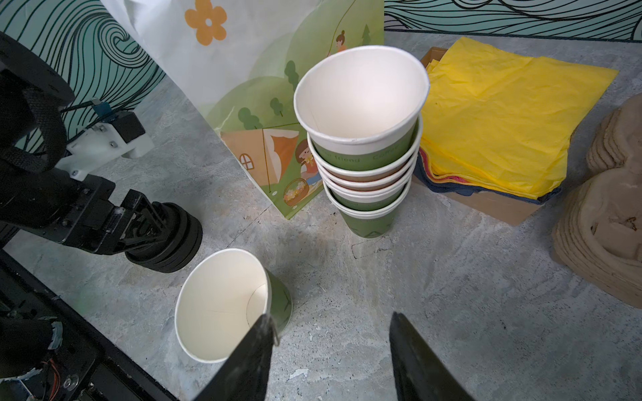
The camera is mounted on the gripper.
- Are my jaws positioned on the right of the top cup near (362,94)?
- No
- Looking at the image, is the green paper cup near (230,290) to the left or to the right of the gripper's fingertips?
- Left
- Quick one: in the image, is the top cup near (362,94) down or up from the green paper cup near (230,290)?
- Up
